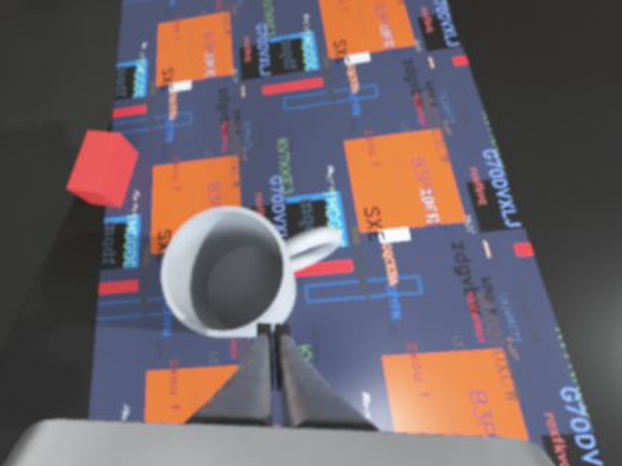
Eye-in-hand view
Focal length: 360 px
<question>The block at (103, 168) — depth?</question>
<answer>Roughly 26.6 centimetres.</answer>
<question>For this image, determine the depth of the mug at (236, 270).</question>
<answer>It's 27.7 centimetres away.</answer>
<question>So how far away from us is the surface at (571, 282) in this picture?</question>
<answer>I'd estimate 28.5 centimetres.</answer>
